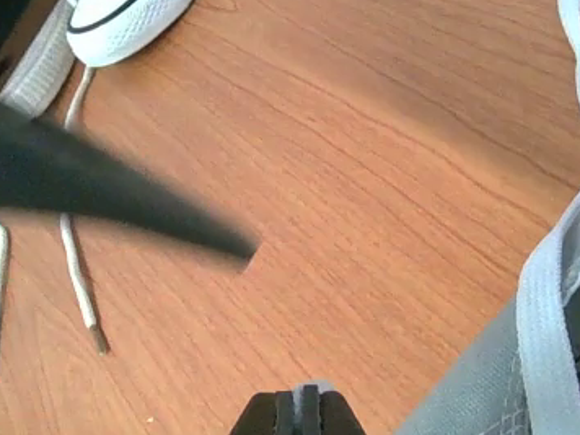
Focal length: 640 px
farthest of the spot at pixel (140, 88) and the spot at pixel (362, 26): The spot at pixel (140, 88)
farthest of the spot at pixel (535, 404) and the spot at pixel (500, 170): The spot at pixel (500, 170)
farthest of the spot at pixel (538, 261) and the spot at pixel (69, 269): The spot at pixel (69, 269)
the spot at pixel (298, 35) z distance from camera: 31.4 cm
